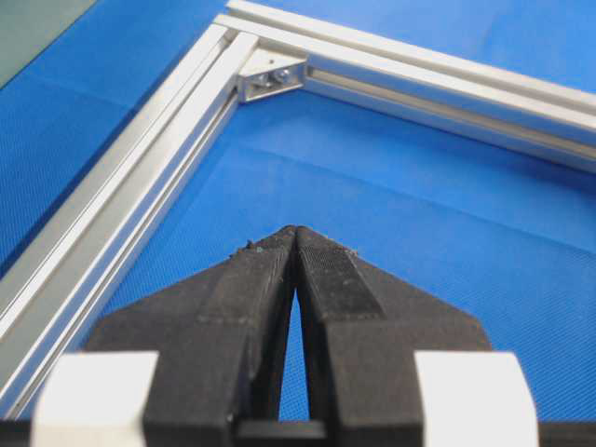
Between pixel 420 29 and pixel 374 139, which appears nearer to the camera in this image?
pixel 374 139

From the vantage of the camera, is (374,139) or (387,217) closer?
(387,217)

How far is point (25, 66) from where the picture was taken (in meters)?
0.352

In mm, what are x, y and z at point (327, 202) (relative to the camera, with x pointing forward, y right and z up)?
(297, 20, 9)

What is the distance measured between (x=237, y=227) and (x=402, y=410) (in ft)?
0.741

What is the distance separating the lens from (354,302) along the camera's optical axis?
8.4 centimetres

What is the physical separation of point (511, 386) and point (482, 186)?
10.26 inches

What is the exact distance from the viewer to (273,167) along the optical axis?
31.0cm

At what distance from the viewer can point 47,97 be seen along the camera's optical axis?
0.334 meters

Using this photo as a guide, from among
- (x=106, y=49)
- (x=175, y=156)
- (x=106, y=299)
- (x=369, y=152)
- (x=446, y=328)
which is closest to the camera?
(x=446, y=328)

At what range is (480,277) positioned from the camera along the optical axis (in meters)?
0.273

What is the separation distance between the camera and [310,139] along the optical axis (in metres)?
0.325

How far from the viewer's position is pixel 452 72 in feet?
1.071

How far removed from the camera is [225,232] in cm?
28.1

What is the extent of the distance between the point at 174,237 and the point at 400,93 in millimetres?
152

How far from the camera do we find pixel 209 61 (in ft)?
1.090

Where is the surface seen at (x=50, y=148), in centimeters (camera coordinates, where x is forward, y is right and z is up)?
(31.0, -12.4, 3.7)

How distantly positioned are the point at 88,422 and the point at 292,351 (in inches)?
7.26

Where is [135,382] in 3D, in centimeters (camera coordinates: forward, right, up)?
(6.5, -1.7, -1.8)

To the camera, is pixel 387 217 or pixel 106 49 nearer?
pixel 387 217

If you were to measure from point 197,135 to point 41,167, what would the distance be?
0.081m

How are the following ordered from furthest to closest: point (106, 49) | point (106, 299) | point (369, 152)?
point (106, 49) > point (369, 152) > point (106, 299)

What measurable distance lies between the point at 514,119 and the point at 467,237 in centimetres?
7.6
